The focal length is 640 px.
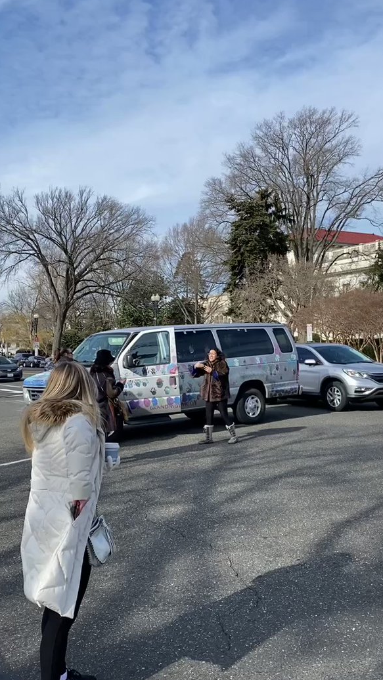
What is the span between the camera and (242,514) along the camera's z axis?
637cm

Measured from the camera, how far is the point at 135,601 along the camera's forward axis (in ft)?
14.2

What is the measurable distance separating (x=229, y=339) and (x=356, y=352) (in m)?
5.04

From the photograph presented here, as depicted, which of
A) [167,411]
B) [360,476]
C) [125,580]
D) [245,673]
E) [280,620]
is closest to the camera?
[245,673]

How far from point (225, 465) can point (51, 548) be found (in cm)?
602

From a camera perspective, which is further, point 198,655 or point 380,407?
point 380,407

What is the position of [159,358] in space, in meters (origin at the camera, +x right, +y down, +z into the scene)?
(-0.58, 0.34, 11.62)

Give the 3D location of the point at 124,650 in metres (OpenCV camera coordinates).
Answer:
(-0.39, 1.78, 3.64)

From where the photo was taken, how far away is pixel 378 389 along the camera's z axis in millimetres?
14550

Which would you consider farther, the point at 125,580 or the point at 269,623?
the point at 125,580

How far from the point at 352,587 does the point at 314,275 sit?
123 feet

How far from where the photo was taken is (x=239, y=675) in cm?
333

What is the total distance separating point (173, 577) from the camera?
187 inches

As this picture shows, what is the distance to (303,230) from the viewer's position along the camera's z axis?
4773 cm

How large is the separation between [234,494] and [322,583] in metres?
2.67

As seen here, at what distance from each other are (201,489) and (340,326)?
29.6 meters

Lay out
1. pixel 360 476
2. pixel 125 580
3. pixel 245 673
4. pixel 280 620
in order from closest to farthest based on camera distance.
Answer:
pixel 245 673 < pixel 280 620 < pixel 125 580 < pixel 360 476

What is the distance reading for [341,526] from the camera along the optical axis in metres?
5.87

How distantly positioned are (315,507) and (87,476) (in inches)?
160

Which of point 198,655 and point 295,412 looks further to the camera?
point 295,412

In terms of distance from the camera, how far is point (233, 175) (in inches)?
1889

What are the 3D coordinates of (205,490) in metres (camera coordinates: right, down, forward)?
(0.17, 1.75, 7.40)

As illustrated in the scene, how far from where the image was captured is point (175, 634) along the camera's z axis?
3.82m
